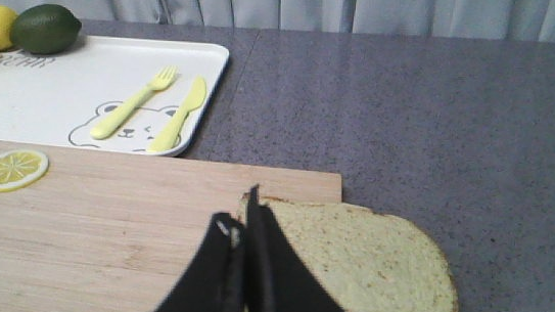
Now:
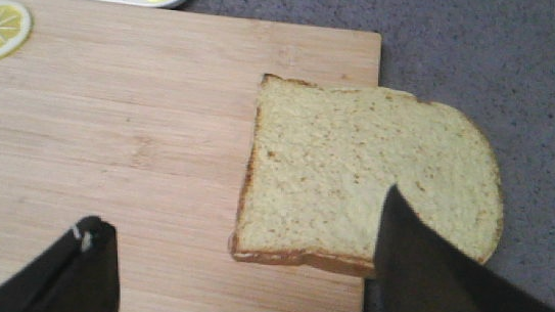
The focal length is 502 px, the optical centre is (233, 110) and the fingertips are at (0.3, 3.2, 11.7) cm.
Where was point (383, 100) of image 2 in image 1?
[345, 212]
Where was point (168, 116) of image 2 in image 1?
[160, 229]
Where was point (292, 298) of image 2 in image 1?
out of view
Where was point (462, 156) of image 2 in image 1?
[415, 254]
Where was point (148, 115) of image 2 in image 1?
[142, 229]
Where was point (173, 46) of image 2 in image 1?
[167, 181]
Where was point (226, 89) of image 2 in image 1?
[212, 210]
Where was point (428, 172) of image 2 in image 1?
[387, 264]
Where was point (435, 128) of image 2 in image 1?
[390, 232]
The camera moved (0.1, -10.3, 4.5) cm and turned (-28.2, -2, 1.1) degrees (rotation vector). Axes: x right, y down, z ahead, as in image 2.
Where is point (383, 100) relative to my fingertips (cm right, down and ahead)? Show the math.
In image 1: (345, 212)
Lens distortion: small
With the camera's turn undone = (345, 212) rotated by (28.2, 2, -1.1) degrees = (366, -43)
Shift in y = -43 - 100 = -143 px
Pixels from centre = -43 - 110 = -153 px
Depth = (focal length × move down - pixels from centre × move ahead) / shift = (502 × (-10.3) - (-153) × 4.5) / (-143) = (-5170.6 - (-688.5)) / (-143) = -4482.1 / (-143) = 31.3 cm
Right of the camera = (x - centre x) × depth / focal length = (383 - 233) × 31.3 / 502 = 9.4 cm
Down from the camera = (y - centre y) × depth / focal length = (100 - 110) × 31.3 / 502 = -0.6 cm
From the fingertips = (right, down, depth) - fingertips = (9.4, -0.6, 31.3) - (0.3, 3.2, 11.7) = (9.1, -3.8, 19.6) cm
Between the fingers? no
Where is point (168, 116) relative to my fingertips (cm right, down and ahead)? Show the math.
In image 1: (160, 229)
Lens distortion: small
With the camera's turn undone = (160, 229) rotated by (28.2, 2, -1.1) degrees = (178, -22)
Shift in y = -22 - 116 = -138 px
Pixels from centre = -22 - 110 = -132 px
Depth = (focal length × move down - pixels from centre × move ahead) / shift = (502 × (-10.3) - (-132) × 4.5) / (-138) = (-5170.6 - (-594)) / (-138) = -4576.6 / (-138) = 33.2 cm
Right of the camera = (x - centre x) × depth / focal length = (168 - 233) × 33.2 / 502 = -4.3 cm
Down from the camera = (y - centre y) × depth / focal length = (116 - 110) × 33.2 / 502 = 0.4 cm
From the fingertips = (right, down, depth) - fingertips = (-4.3, 0.4, 33.2) - (0.3, 3.2, 11.7) = (-4.6, -2.8, 21.5) cm
Between the fingers? no
